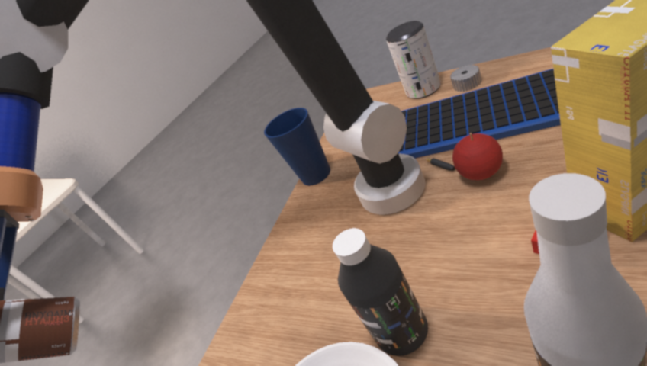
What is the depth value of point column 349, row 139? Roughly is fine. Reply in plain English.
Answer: 51 centimeters or so.
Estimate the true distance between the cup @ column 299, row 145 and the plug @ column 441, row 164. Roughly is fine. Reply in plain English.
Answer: Around 21 centimeters, point to point.
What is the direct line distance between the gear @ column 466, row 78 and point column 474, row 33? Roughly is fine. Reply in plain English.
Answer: My estimate is 173 centimeters.
